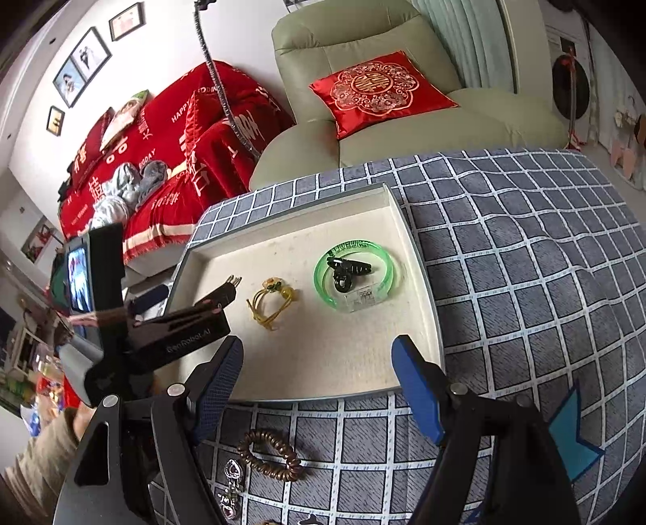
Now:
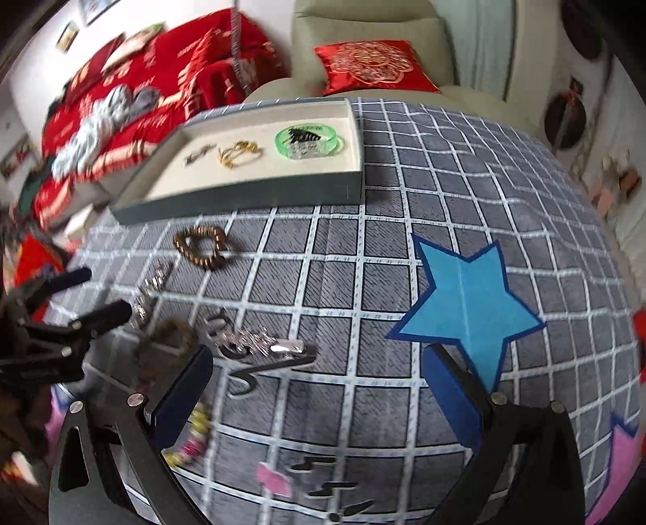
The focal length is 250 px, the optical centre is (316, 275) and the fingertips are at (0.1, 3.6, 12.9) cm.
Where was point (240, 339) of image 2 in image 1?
out of view
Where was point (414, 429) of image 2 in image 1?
out of view
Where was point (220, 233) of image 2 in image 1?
[286, 445]
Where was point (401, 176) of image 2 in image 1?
[480, 318]
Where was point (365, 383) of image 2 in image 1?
out of view
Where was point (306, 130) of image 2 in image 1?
[349, 259]
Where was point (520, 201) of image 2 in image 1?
[601, 304]
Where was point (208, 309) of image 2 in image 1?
[299, 515]
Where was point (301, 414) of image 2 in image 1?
out of view
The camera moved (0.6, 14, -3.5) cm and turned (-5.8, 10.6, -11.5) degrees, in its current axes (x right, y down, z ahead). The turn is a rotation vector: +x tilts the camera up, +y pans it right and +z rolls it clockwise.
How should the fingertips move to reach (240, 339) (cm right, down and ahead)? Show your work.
In image 1: out of view, so can't triangulate
Estimated depth ≈ 15.6 cm
Right of the camera ≈ -5.0 cm
Down from the camera ≈ 4.2 cm
Offset = (right, down, depth) - fingertips = (-5.0, 4.2, 15.6) - (0.1, 3.6, 12.9) = (-5.1, 0.6, 2.7) cm
Between the fingers? no
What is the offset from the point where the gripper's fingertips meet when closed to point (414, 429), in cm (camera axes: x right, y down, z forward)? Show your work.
In image 1: out of view, so can't triangulate
Estimated depth ≈ 11.5 cm
Right of the camera ≈ 5.6 cm
Down from the camera ≈ 8.8 cm
Offset = (right, down, depth) - fingertips = (5.6, 8.8, 11.5) - (0.1, 3.6, 12.9) = (5.5, 5.2, -1.4) cm
Between the fingers? no
